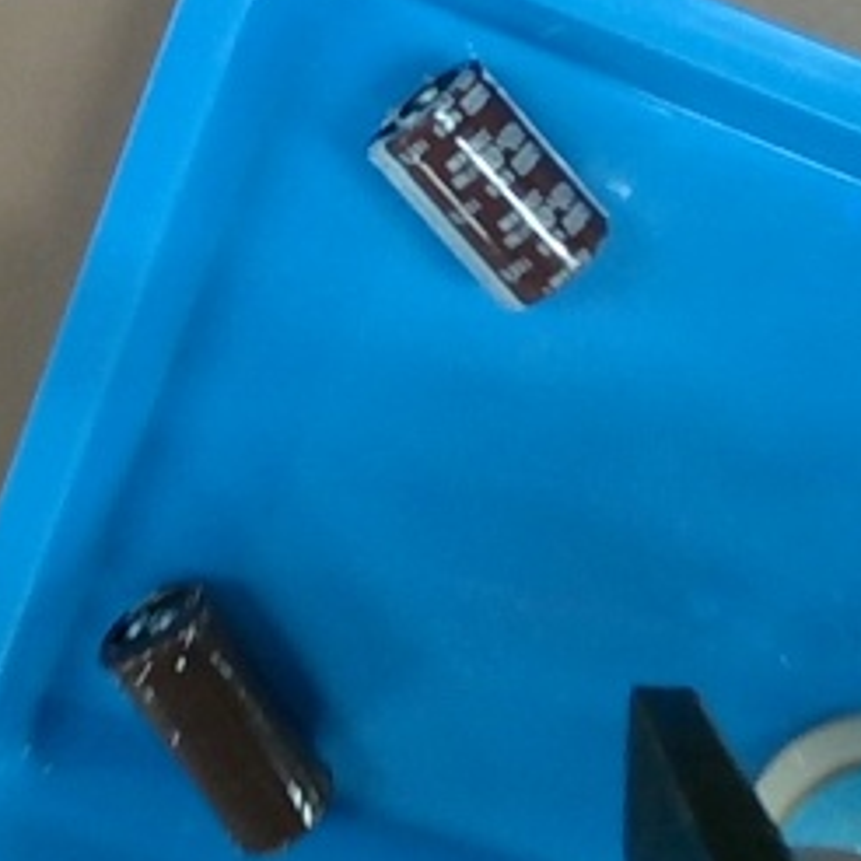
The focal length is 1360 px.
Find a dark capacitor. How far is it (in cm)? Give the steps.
Pixel: (218, 715)
Endpoints: (140, 603), (297, 839)
Size in pixels = sqrt((297 - 140)**2 + (839 - 603)**2) = 283 px
True size ~ 6.6 cm
Distance from the camera = focal length * true size / size in pixels = 1360 * 6.6 / 283 = 31.7 cm
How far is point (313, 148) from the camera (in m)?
0.300
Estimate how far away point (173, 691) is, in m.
0.311
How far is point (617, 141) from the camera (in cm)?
29.9
